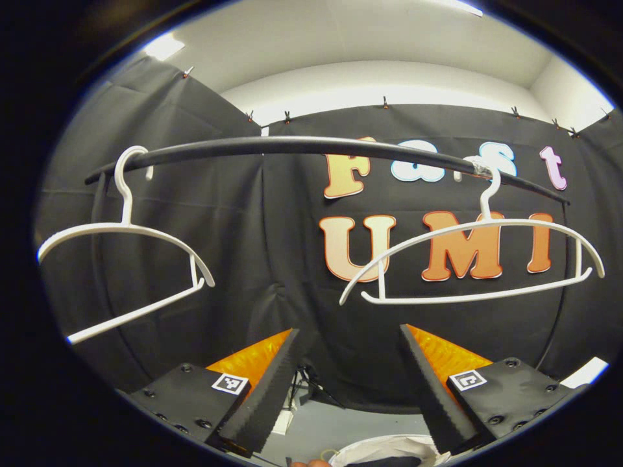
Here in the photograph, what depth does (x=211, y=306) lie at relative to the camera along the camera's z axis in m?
0.68

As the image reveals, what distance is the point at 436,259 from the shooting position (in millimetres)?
688

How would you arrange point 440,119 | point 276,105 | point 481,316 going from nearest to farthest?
point 481,316 < point 440,119 < point 276,105

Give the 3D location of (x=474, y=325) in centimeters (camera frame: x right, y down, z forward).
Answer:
(68.2, 46.4, 60.6)

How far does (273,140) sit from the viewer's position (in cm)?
15.0

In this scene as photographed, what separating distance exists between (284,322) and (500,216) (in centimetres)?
114.6

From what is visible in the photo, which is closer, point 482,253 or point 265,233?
point 482,253

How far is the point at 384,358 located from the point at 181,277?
38.09 inches

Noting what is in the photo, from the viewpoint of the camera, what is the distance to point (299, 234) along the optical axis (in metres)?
1.02

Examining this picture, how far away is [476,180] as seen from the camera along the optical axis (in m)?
0.64

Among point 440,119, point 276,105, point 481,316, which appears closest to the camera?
point 481,316

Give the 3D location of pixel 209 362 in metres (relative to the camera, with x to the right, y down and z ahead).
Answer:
(-0.420, 0.547, 0.578)

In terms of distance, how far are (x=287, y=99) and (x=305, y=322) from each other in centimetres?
168.3

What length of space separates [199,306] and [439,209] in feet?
3.28

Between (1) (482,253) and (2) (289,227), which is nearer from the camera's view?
(1) (482,253)

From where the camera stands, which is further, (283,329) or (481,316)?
(283,329)

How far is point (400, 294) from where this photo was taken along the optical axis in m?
0.77

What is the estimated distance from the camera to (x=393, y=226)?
77.5 cm

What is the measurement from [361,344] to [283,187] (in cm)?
97.6

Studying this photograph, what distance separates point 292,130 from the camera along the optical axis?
1.13 metres

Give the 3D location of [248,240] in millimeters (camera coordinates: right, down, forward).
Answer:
(-300, 39, 949)

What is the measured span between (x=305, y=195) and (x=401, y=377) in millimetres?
1188

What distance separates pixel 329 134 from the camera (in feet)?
3.28
